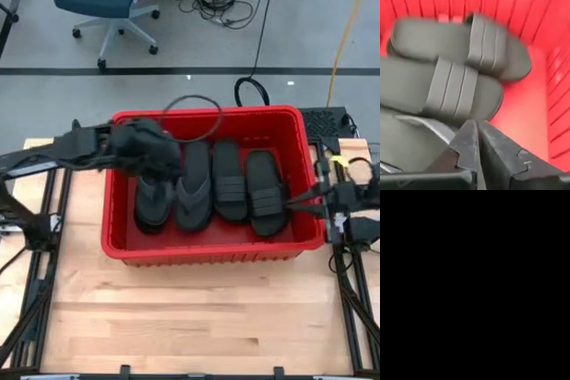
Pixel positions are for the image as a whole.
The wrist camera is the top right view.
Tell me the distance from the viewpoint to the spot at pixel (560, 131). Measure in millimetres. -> 372 millimetres
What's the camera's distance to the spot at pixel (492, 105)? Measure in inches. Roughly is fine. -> 14 inches
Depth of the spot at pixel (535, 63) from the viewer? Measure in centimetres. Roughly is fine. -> 49 centimetres
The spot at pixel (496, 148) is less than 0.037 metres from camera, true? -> no
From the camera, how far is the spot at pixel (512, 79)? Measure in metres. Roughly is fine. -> 0.39 metres
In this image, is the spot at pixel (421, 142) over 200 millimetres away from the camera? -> yes
